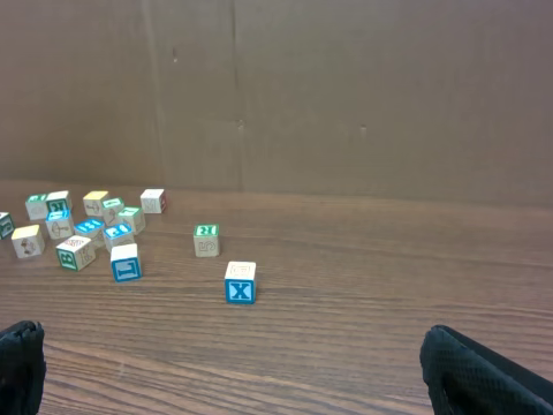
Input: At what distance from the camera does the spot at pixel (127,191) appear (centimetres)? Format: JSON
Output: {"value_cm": 66.1}
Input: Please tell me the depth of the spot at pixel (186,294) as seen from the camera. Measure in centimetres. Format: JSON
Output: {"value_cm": 39.7}
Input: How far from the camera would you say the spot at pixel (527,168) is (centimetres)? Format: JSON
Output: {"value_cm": 56.9}
